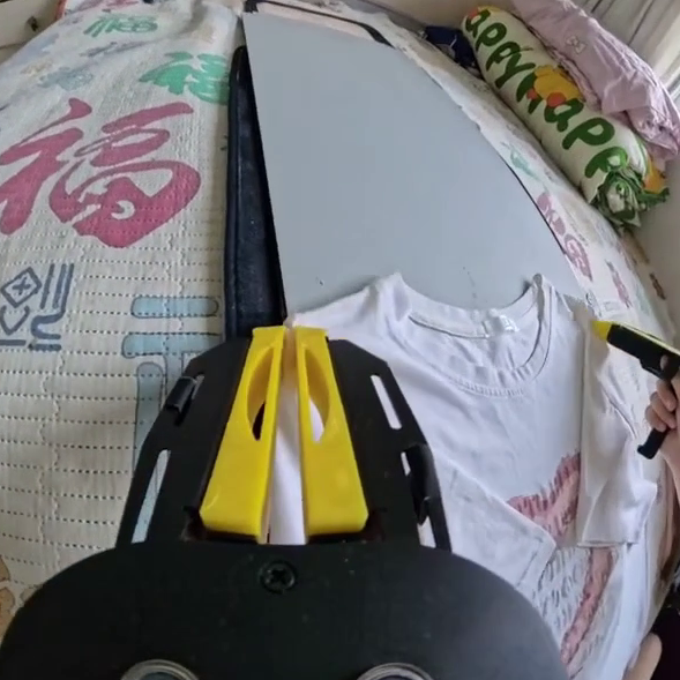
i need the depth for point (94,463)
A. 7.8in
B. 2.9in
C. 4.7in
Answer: A
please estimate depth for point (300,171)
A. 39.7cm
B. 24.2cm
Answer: A
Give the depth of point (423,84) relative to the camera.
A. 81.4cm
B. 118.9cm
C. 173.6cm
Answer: A
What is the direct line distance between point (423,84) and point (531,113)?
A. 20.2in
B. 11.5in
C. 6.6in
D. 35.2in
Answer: D
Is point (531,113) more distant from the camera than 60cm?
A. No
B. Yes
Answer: B
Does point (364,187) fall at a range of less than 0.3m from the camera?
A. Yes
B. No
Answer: B
